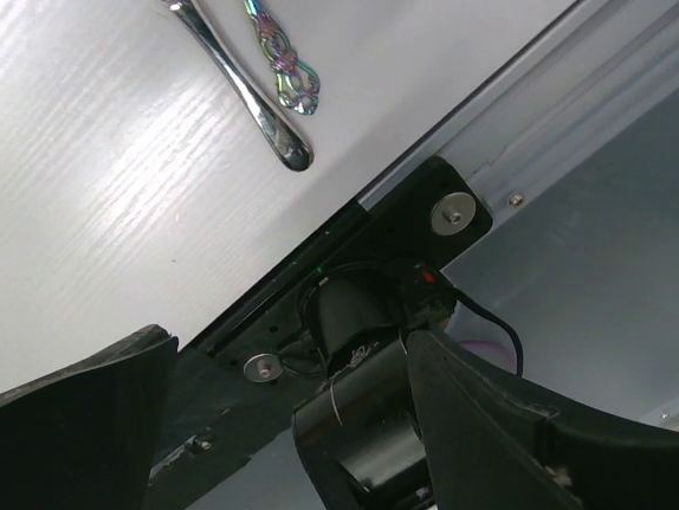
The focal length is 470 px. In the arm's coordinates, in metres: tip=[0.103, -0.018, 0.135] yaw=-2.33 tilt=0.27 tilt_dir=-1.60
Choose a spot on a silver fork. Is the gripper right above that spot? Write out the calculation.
Silver fork: pixel (293, 153)
Going straight down, the gripper lands at: (244, 168)
Offset right in the picture ~ 0.025 m
Offset up in the picture ~ 0.009 m
Picture right, in the arm's axes = (cos(yaw), sin(yaw)) = (cos(-2.33), sin(-2.33)) = (-0.688, -0.725)
Picture up, in the arm's axes = (-sin(yaw), cos(yaw)) = (0.725, -0.688)
Move = offset right * picture right + offset up * picture up = 0.025 * (-0.688, -0.725) + 0.009 * (0.725, -0.688) = (-0.011, -0.024) m
Target = tip + move = (0.103, -0.018) + (-0.011, -0.024) = (0.092, -0.042) m
Distance to move = sqrt((-0.011)**2 + (-0.024)**2) = 0.026 m
Lined up (within 0.02 m)? 0.026 >= 0.02, so no
